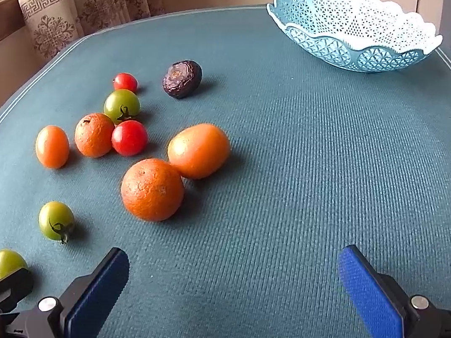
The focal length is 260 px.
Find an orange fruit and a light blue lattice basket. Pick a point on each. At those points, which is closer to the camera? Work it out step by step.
Orange fruit: at (152, 186), depth ≈ 14.1 cm
Light blue lattice basket: at (364, 33), depth ≈ 30.1 cm
Depths: 14.1 < 30.1
Closer: orange fruit
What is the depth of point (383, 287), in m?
0.073
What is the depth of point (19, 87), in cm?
52.4
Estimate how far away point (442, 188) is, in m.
0.144
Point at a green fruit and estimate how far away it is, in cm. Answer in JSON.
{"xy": [57, 219], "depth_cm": 14.3}
